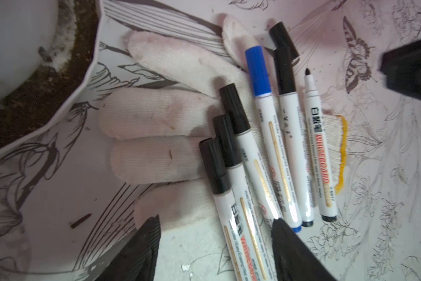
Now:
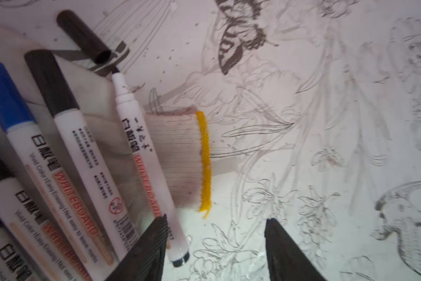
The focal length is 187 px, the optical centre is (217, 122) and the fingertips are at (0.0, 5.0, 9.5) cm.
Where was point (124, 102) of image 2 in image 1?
[314, 96]
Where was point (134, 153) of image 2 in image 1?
[317, 133]
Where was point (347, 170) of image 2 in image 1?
[409, 187]
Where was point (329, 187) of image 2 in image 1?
[398, 197]
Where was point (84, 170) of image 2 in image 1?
[298, 135]
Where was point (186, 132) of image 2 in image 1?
[334, 128]
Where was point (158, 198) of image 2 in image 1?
[327, 168]
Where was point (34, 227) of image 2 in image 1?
[264, 167]
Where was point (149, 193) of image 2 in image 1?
[322, 163]
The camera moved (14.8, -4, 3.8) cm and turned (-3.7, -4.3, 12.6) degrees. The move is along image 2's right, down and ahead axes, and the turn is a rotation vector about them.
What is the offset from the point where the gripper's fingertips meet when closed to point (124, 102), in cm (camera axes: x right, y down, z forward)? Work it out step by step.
In image 1: (314, 96)
Lens distortion: small
With the camera's turn undone = (314, 96) rotated by (3.7, 4.3, -12.6) degrees = (324, 59)
Disparity in x = 324 - 124 = 200 px
Pixels from centre = 324 - 217 = 107 px
Depth = (focal length × move right - pixels from centre × move ahead) / disparity = (187 × 14.8 - 107 × 3.8) / 200 = (2767.6 - 406.6) / 200 = 2361 / 200 = 11.8 cm
Right of the camera = (x - centre x) × depth / focal length = (124 - 217) × 11.8 / 187 = -5.9 cm
Down from the camera = (y - centre y) × depth / focal length = (102 - 122) × 11.8 / 187 = -1.3 cm
From the fingertips = (right, down, depth) - fingertips = (-5.9, -1.3, 11.8) - (0.0, 5.0, 9.5) = (-5.9, -6.3, 2.3) cm
Between the fingers? no
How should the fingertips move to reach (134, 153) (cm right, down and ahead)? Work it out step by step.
In image 1: (317, 133)
Lens distortion: small
With the camera's turn undone = (317, 133) rotated by (3.7, 4.3, -12.6) degrees = (335, 97)
Disparity in x = 335 - 134 = 201 px
Pixels from centre = 335 - 217 = 118 px
Depth = (focal length × move right - pixels from centre × move ahead) / disparity = (187 × 14.8 - 118 × 3.8) / 201 = (2767.6 - 448.4) / 201 = 2319.2 / 201 = 11.5 cm
Right of the camera = (x - centre x) × depth / focal length = (134 - 217) × 11.5 / 187 = -5.1 cm
Down from the camera = (y - centre y) × depth / focal length = (153 - 122) × 11.5 / 187 = 1.9 cm
From the fingertips = (right, down, depth) - fingertips = (-5.1, 1.9, 11.5) - (0.0, 5.0, 9.5) = (-5.1, -3.1, 2.0) cm
Between the fingers? no
